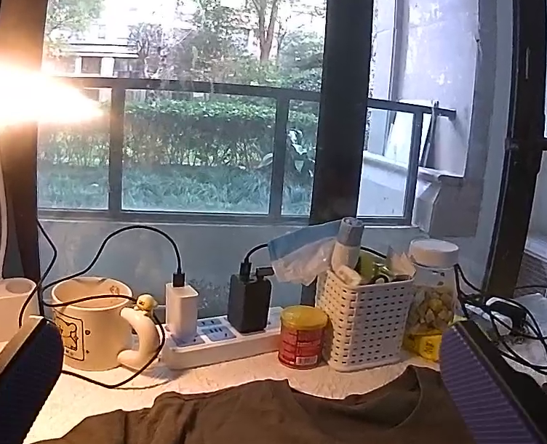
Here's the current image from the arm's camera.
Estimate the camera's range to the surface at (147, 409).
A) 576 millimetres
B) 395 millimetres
B) 395 millimetres
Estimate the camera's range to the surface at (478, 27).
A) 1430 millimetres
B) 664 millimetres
B) 664 millimetres
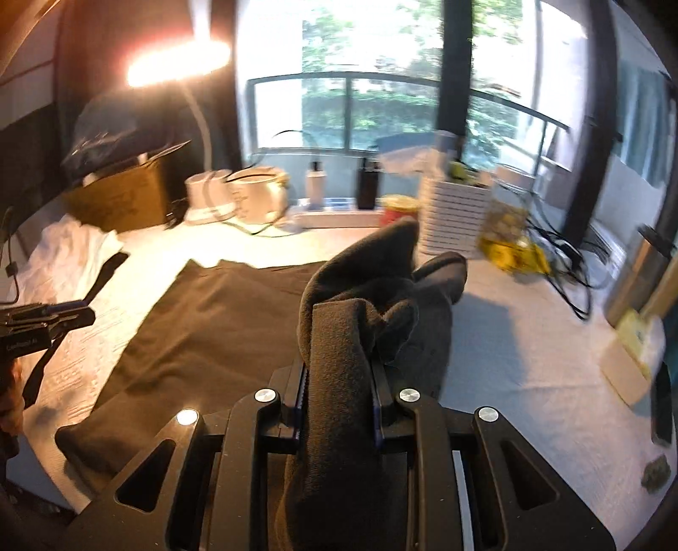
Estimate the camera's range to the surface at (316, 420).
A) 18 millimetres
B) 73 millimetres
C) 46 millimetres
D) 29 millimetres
B) 73 millimetres
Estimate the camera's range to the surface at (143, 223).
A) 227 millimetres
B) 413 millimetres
B) 413 millimetres
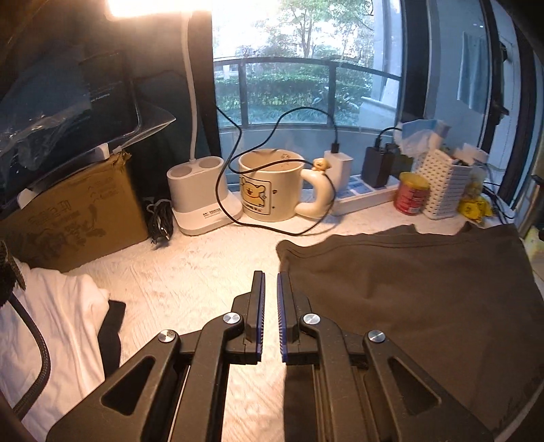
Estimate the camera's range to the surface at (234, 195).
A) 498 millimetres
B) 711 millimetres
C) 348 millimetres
C) 348 millimetres
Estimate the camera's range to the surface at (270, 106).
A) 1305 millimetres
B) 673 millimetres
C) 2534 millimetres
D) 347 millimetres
D) 347 millimetres
